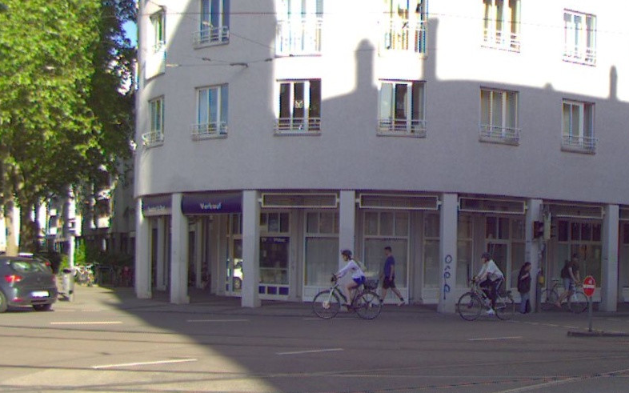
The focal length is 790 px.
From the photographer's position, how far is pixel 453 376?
26.5ft

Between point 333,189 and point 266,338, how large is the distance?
38.5 feet

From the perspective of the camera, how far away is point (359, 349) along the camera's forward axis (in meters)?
10.4

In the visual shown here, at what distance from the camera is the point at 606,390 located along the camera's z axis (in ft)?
23.8

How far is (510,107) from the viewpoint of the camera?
2444 centimetres

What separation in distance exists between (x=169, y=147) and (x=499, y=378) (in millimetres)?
19620

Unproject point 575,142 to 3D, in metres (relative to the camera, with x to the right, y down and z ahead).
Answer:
(8.52, -1.68, 25.21)

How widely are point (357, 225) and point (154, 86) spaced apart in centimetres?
806

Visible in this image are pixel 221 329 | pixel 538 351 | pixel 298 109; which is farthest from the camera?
pixel 298 109

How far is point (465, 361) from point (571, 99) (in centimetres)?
1783

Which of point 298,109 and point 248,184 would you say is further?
point 298,109

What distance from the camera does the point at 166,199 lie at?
25931mm

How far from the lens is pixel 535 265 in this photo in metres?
24.0

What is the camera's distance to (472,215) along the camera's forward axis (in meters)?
26.9

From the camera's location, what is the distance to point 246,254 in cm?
2381

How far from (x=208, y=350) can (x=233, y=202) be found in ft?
48.1

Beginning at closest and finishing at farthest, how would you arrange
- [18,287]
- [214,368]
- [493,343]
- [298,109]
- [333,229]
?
1. [214,368]
2. [493,343]
3. [18,287]
4. [333,229]
5. [298,109]

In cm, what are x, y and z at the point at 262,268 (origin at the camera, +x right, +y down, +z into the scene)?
(-178, 242, 2768)

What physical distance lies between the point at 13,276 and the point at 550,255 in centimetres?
1790

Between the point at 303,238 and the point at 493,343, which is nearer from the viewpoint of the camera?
the point at 493,343

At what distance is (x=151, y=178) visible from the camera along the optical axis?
26869 mm

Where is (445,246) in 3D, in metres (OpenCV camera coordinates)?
(3.88, 1.44, 23.05)

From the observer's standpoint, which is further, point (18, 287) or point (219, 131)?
point (219, 131)
